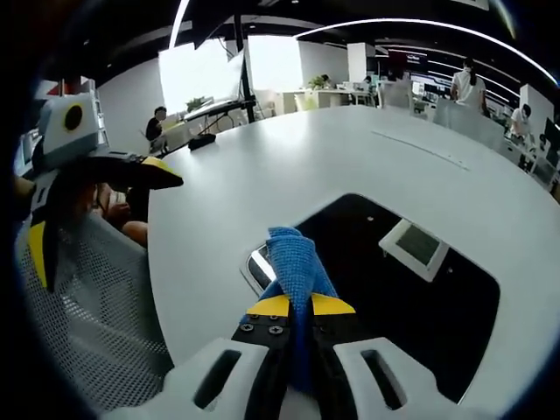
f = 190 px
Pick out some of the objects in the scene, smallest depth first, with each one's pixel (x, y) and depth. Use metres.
1. gray mesh chair: [394, 95]; 1.505 m
2. green potted plant: [195, 103]; 2.142 m
3. green potted plant: [318, 82]; 3.674 m

